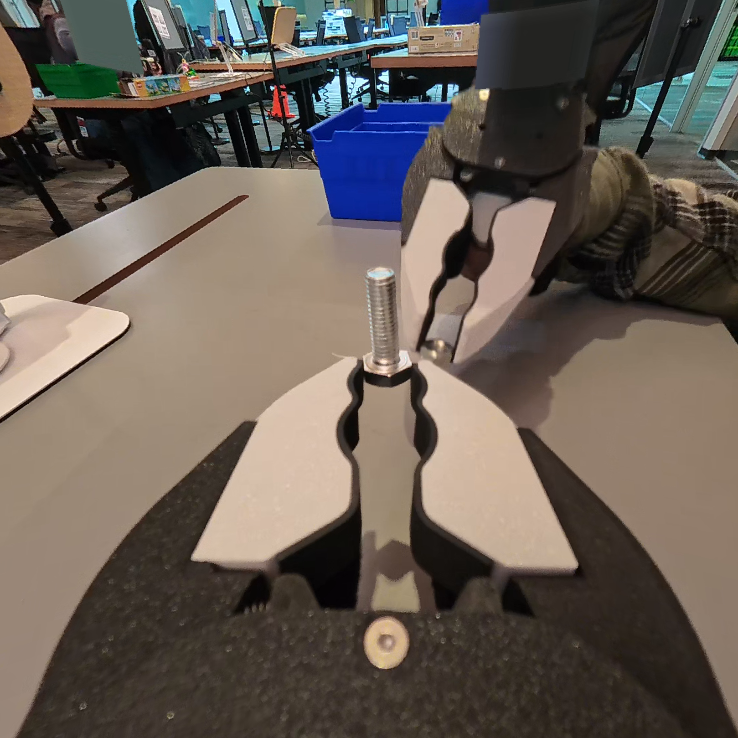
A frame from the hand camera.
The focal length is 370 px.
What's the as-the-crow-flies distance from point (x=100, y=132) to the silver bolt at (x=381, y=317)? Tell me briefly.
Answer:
Roughly 333.1 centimetres.
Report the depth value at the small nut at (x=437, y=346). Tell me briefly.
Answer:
19.0 centimetres from the camera.
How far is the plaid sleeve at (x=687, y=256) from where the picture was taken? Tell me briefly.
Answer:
Estimated at 28.1 centimetres.
